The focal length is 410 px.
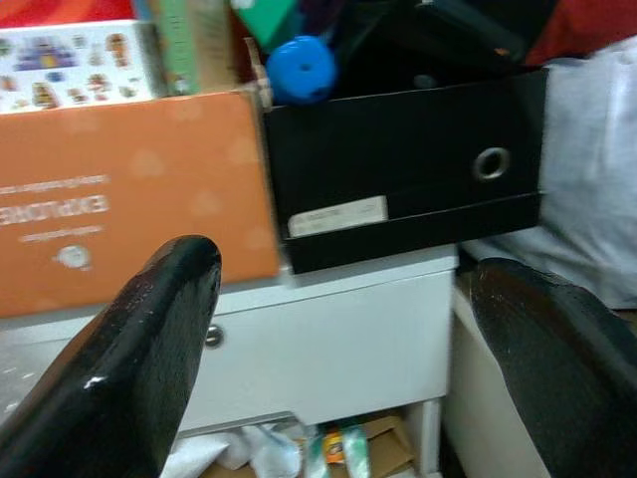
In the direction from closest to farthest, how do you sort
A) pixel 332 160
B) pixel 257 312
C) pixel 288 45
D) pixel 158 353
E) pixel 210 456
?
pixel 158 353 → pixel 288 45 → pixel 332 160 → pixel 257 312 → pixel 210 456

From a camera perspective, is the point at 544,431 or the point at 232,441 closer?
the point at 544,431

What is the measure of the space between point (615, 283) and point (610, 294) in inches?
0.44

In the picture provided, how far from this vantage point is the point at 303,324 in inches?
13.76

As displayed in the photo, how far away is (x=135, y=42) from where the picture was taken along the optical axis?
26.1 centimetres

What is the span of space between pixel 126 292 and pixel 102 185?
0.748 feet

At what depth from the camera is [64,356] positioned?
5.8cm

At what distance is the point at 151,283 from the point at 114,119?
218mm

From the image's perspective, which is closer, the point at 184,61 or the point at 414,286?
the point at 184,61

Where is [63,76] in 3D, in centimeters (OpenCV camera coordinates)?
(-16.6, -10.4, 25.9)

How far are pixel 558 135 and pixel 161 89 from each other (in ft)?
1.063

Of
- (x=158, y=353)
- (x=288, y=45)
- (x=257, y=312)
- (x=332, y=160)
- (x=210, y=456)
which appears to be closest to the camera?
(x=158, y=353)

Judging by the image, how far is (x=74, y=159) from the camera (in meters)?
0.254

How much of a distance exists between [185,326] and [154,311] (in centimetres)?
1.2

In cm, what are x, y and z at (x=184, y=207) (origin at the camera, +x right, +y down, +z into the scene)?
(-9.4, -2.1, 27.9)

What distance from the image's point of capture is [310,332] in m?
0.355

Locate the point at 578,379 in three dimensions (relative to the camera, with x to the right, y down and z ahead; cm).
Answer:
(4.1, 2.3, 6.4)

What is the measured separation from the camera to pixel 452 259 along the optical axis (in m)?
0.350

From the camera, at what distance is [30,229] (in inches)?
10.55

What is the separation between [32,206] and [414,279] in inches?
11.34

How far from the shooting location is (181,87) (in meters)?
0.254

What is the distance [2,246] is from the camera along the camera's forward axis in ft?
0.887

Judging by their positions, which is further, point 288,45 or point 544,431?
point 288,45
